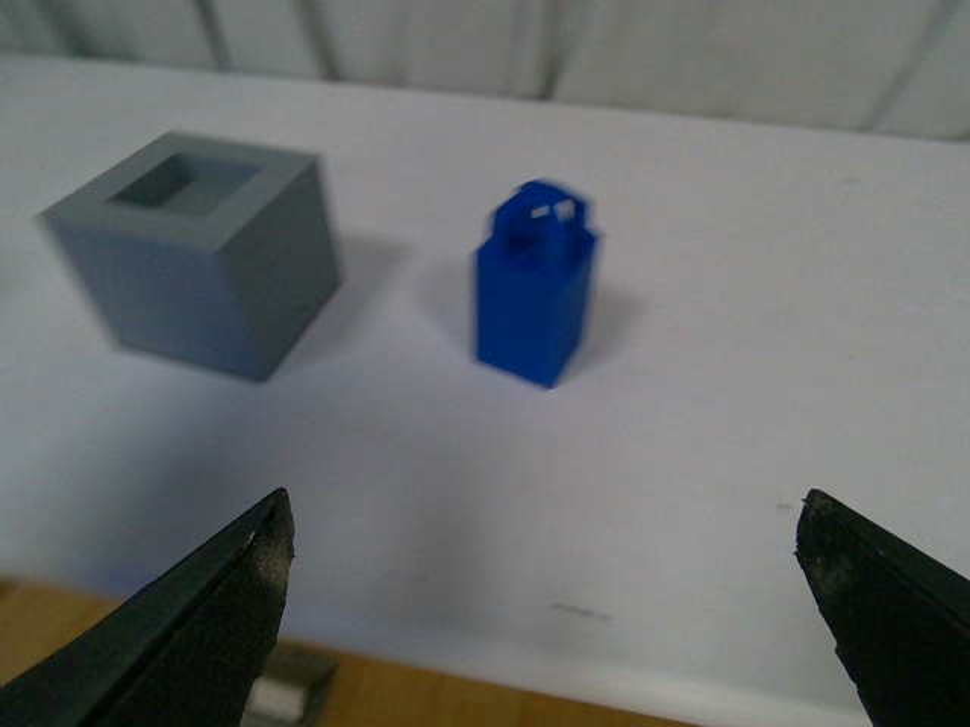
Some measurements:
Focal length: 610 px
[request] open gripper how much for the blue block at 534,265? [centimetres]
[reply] ~5.2 cm
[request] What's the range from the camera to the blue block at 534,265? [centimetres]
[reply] ~26.3 cm
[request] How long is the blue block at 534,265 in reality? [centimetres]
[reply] ~9.4 cm
